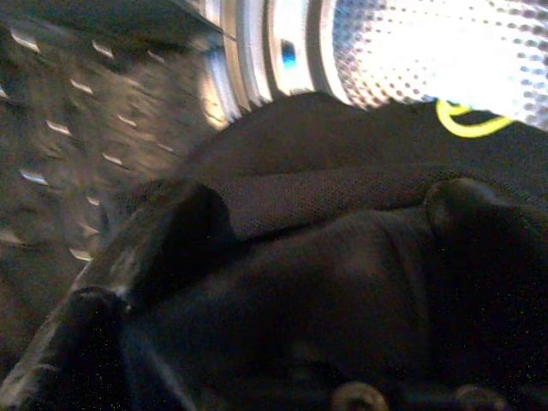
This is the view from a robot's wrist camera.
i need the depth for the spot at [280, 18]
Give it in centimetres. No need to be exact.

Around 45 centimetres

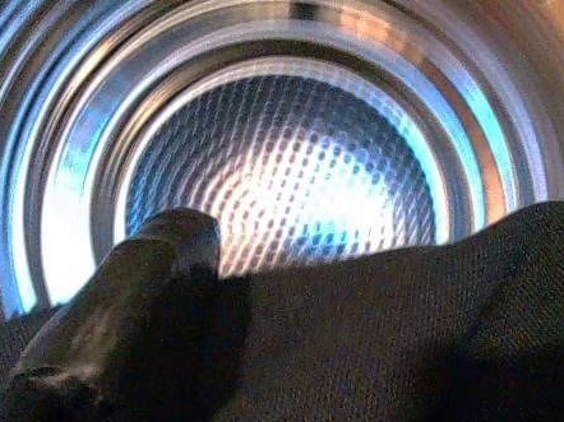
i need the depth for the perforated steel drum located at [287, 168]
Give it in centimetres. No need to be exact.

Around 49 centimetres

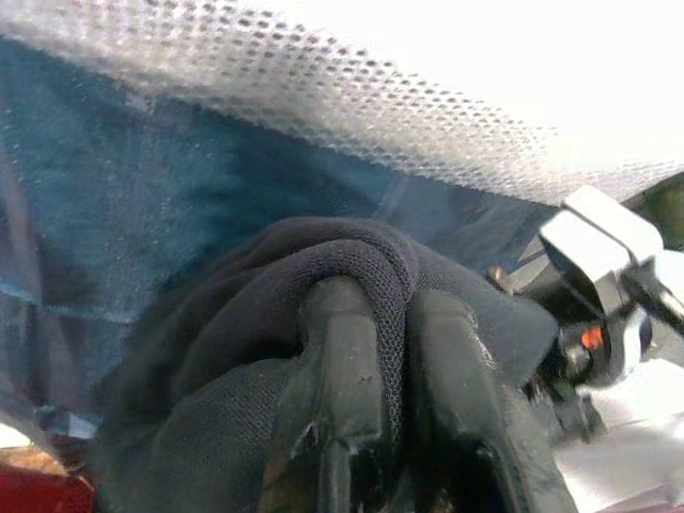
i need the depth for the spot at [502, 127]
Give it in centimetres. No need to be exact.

Around 23 centimetres

